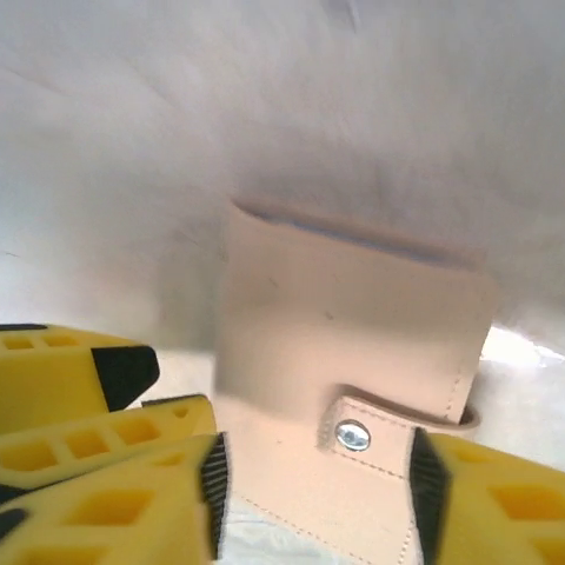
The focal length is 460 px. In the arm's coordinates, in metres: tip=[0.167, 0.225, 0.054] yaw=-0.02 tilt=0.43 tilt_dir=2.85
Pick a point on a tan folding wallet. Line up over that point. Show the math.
Tan folding wallet: at (352, 326)
Going straight down, the gripper lands at: (375, 365)
Offset right in the picture ≈ -0.007 m
Offset up in the picture ≈ 0.011 m
Picture right, in the arm's axes = (cos(yaw), sin(yaw)) = (cos(-0.02), sin(-0.02)) = (1.000, -0.020)
Picture up, in the arm's axes = (-sin(yaw), cos(yaw)) = (0.020, 1.000)
Move = offset right · picture right + offset up · picture up = -0.007 · (1.000, -0.020) + 0.011 · (0.020, 1.000) = (-0.007, 0.011) m
Goal = tip + move = (0.167, 0.225) + (-0.007, 0.011) = (0.160, 0.236) m
Distance to move = √((-0.007)² + 0.011²) = 0.013 m
Lined up before the move (within 0.02 m)? 0.013 < 0.02, so yes
